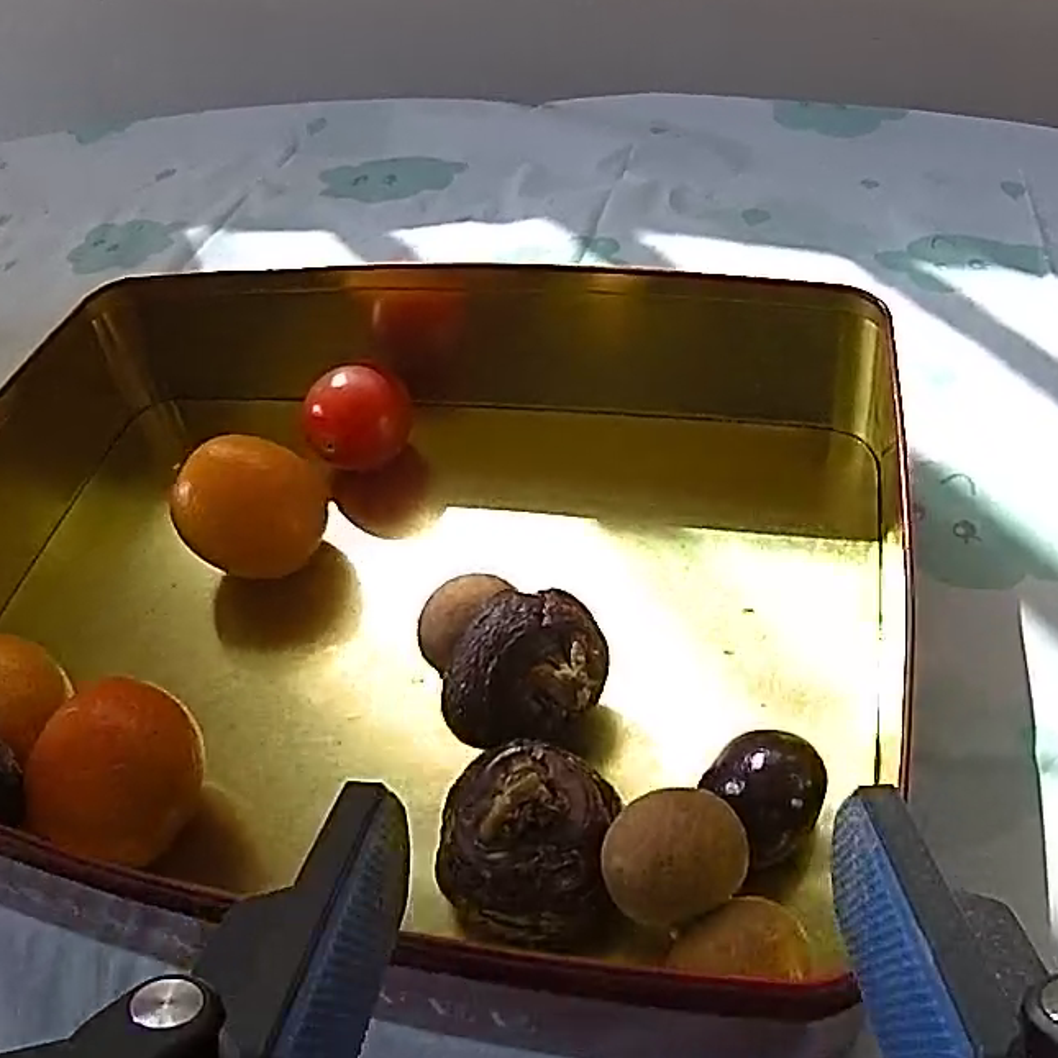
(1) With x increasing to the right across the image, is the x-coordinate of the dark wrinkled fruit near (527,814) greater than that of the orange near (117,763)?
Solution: Yes.
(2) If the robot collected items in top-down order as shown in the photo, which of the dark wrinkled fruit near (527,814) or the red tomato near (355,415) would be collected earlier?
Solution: The red tomato.
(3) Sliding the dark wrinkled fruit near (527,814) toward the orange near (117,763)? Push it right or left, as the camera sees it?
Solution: Left.
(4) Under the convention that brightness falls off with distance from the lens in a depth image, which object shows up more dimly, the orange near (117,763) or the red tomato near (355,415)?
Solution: The red tomato.
